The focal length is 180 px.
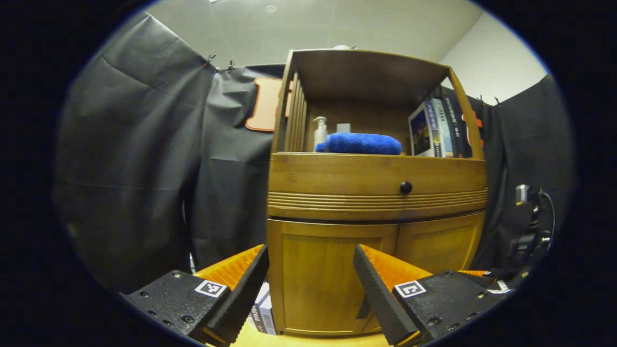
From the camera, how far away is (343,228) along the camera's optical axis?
1.037 feet

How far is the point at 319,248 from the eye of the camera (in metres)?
0.32

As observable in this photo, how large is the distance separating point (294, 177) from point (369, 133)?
1.611 ft

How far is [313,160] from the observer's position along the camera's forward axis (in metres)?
0.34

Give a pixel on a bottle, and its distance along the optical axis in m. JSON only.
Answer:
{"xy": [320, 131], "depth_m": 0.604}

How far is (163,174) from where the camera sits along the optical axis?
434 mm

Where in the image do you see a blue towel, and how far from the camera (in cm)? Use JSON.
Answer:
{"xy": [360, 143], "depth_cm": 35.4}

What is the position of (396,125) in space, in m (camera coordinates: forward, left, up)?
(0.664, -0.381, 0.234)

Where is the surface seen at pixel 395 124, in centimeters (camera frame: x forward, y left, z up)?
(66.5, -37.7, 23.9)

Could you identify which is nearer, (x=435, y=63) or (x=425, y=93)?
(x=435, y=63)

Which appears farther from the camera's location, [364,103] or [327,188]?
[364,103]

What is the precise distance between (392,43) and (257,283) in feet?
6.95

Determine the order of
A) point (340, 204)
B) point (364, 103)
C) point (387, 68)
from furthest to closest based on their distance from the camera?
point (364, 103)
point (387, 68)
point (340, 204)

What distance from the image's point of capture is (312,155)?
0.34 meters

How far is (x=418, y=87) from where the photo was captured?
0.51m

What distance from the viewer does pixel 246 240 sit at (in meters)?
0.65

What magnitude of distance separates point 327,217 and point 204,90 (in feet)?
2.75

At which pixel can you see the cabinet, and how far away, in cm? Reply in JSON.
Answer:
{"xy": [373, 186], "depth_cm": 31.2}

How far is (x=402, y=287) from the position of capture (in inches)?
2.60

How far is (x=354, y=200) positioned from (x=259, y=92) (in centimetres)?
75.5
